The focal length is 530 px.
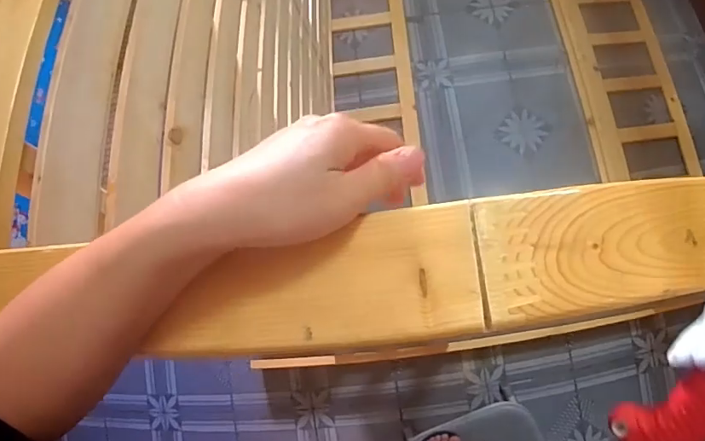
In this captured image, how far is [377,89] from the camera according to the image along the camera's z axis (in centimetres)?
201.1

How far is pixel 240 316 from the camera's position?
0.27 meters

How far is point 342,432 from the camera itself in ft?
5.55

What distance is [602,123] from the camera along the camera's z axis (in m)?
1.74

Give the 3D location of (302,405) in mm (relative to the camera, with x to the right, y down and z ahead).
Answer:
(-185, 637, 1732)

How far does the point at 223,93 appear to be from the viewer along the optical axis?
2.915 ft

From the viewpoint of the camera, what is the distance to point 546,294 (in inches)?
9.76

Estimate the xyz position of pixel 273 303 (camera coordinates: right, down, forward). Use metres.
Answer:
(-0.041, 0.043, 0.270)

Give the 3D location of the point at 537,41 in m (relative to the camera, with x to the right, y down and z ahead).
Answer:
(0.734, -0.718, 1.932)

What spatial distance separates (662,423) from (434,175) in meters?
1.70

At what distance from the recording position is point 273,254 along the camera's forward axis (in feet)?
0.91

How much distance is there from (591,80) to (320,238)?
1.88m

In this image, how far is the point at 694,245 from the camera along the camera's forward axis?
0.819 feet

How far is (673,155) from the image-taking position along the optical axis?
180.3cm

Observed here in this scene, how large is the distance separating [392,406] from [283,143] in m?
1.55

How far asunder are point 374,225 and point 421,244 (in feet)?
0.09
